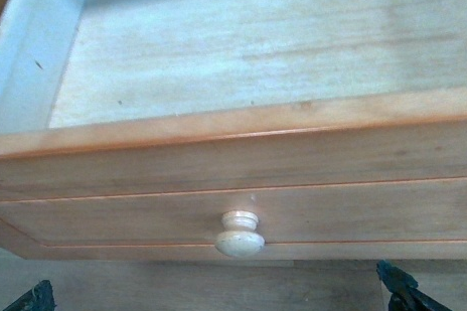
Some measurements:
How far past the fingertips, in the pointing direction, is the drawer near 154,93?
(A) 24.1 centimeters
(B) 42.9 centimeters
(A)

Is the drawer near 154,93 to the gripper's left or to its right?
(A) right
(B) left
(B)

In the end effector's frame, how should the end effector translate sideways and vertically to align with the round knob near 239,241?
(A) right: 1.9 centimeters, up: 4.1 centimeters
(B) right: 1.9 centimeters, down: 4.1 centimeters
(B)

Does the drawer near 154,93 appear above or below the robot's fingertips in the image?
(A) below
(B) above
(B)

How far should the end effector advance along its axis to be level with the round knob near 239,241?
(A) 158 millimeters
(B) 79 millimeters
(B)

